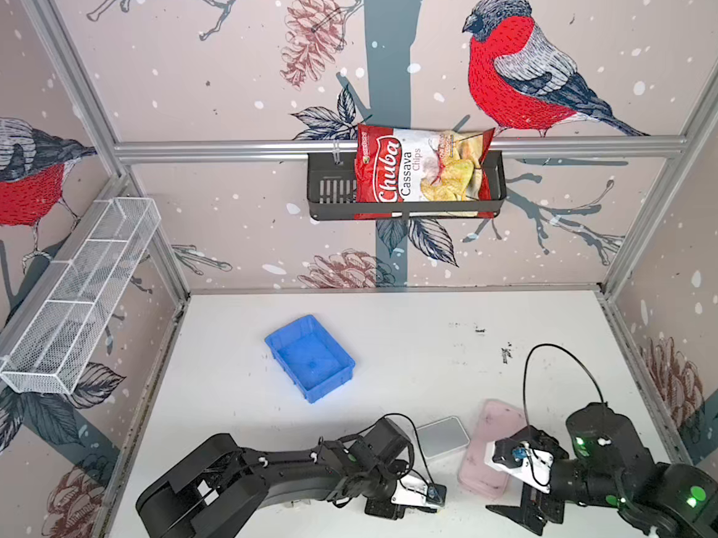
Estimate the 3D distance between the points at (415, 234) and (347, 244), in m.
0.176
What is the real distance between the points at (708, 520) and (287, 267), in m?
1.015
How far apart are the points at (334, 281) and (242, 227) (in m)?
0.282
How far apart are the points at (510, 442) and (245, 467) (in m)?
0.400
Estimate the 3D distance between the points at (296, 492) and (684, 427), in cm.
89.4
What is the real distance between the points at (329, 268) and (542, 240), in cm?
56.8
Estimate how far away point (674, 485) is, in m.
0.486
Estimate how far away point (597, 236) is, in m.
1.157
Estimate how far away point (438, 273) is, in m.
1.241
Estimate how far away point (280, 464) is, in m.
0.537
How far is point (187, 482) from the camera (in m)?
0.475
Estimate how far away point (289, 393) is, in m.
1.034
